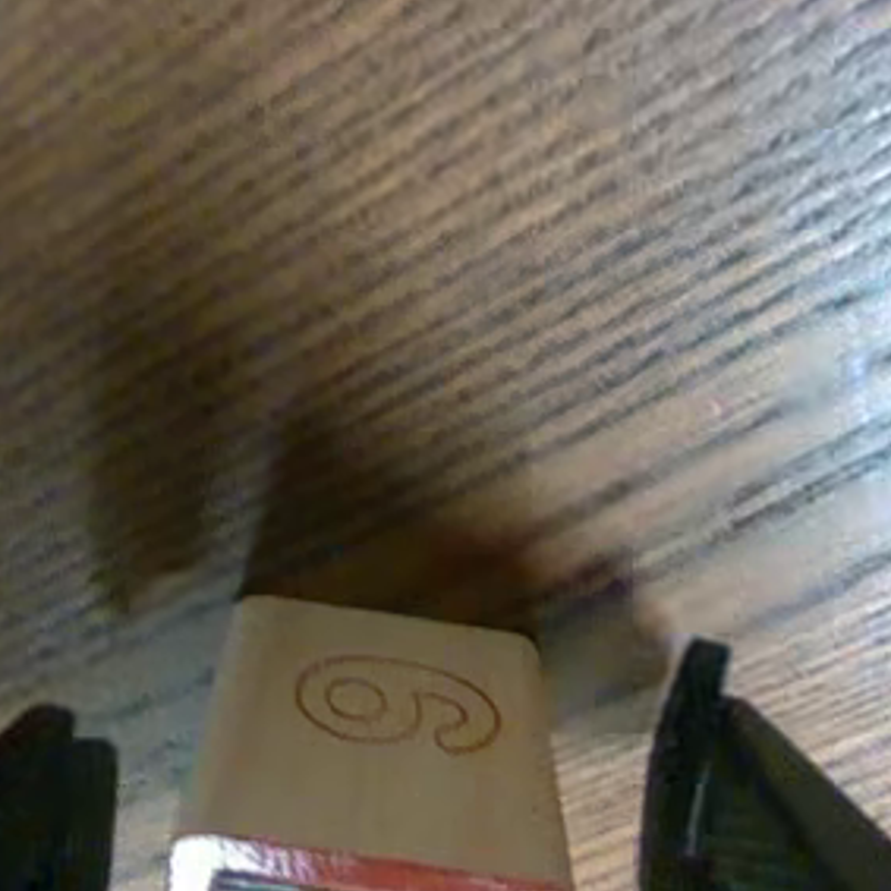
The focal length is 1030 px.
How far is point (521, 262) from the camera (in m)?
0.086
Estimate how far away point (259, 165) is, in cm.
8.5
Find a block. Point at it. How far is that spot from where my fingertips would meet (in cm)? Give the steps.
Where the fingertips would meet: pixel (318, 766), depth ≈ 9.5 cm
Block: pixel (369, 848), depth ≈ 7.3 cm
Ahead = object depth - fingertip depth = 7.3 - 9.5 = -2.2 cm
Right of the fingertips ≈ 0.4 cm
Down from the fingertips ≈ -0.2 cm
Distance = sqrt(ahead^2 + right^2 + down^2) = sqrt((-2.2)^2 + 0.4^2 + (-0.2)^2) = 2.2 cm
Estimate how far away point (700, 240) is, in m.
0.084
